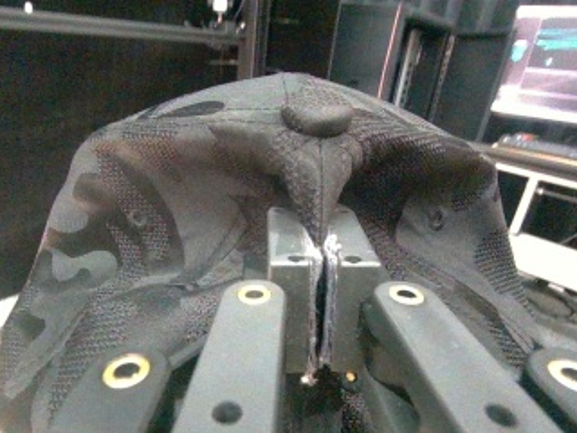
Who's closer to the camera, the spot at x=8, y=197 or the cap @ x=157, y=253? Write missing for anything that's not in the picture.
The cap @ x=157, y=253, by the look of it.
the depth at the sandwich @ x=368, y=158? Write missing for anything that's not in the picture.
missing
Is it more than 2.5in from the camera to the spot at x=347, y=332?
yes
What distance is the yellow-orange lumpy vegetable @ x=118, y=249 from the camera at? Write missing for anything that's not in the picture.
missing
